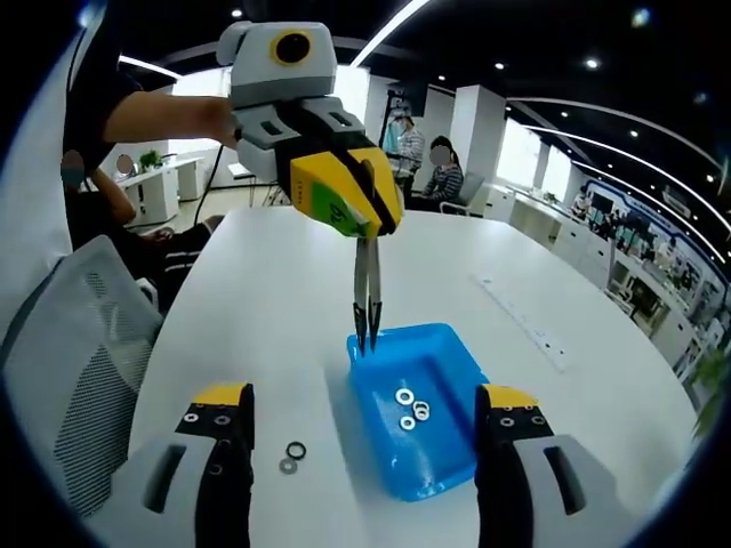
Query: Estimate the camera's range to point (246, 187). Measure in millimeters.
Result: 3764 millimeters.
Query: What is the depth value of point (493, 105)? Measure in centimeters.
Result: 302.5 centimeters.
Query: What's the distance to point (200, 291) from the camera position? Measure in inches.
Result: 12.8 inches.
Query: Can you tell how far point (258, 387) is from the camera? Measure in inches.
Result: 8.5 inches.
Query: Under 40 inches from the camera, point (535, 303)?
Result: Yes.
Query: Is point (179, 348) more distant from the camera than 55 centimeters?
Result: No.
